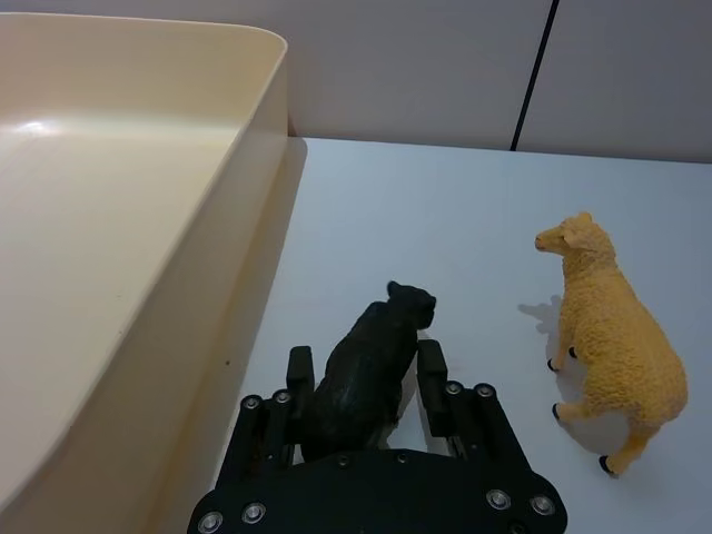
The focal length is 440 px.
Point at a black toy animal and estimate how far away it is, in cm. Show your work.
Position in the image: (352, 406)
Opposite edges: (328, 358), (401, 392)
Size in pixels = sqrt((401 - 328)^2 + (392 - 358)^2) = 81 px
Physical size ≈ 2.8 cm
Distance from the camera = focal length * physical size / size in pixels = 440 * 2.8 / 81 = 15.2 cm
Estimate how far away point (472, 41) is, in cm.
30.2
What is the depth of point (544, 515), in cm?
9.8
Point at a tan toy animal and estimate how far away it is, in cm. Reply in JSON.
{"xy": [609, 330], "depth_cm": 15.6}
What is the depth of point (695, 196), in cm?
31.3
